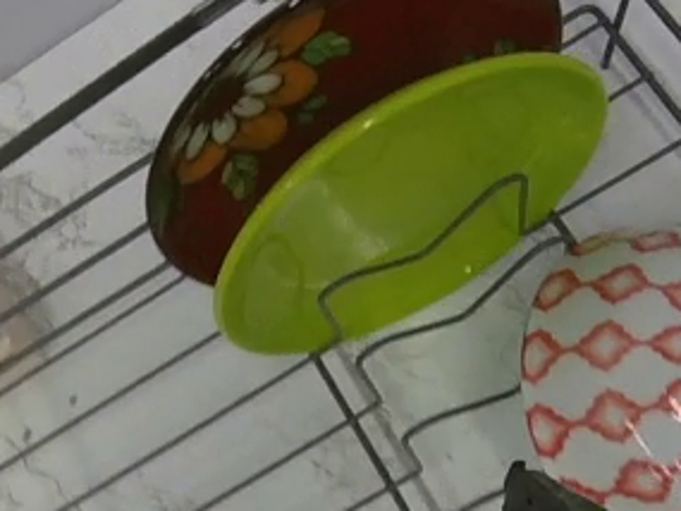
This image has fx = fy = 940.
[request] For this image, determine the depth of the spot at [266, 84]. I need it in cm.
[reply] Its depth is about 30.6 cm.
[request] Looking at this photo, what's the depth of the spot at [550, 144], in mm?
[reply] 331 mm, roughly.
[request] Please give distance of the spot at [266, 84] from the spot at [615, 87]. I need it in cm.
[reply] Straight line: 18.0 cm.
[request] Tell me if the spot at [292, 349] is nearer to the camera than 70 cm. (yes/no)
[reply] yes
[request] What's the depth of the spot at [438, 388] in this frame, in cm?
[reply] Its depth is about 38.7 cm.
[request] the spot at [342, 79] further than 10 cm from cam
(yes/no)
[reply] yes
